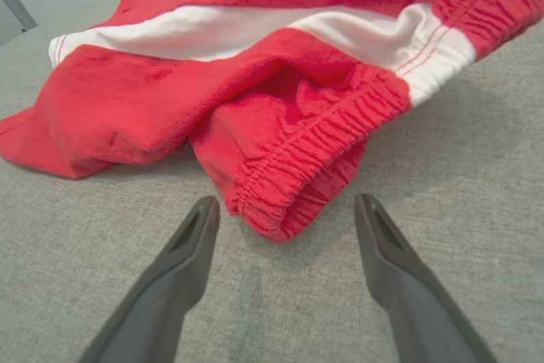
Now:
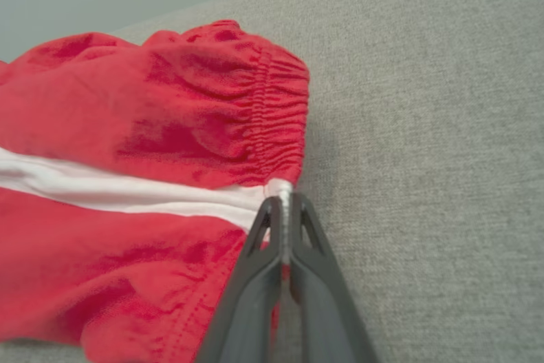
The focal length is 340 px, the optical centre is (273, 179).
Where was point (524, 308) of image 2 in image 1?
out of view
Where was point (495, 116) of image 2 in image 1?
out of view
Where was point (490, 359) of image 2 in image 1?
out of view
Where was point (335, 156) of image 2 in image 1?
out of view
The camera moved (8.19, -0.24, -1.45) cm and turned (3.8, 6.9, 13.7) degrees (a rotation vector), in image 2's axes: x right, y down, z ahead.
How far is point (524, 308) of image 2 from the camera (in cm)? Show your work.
Same point in image 1: out of view, so can't triangulate
Depth by eye: about 8.8 cm
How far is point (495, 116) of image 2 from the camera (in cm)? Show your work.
Same point in image 1: out of view, so can't triangulate
Depth by eye: about 12.5 cm
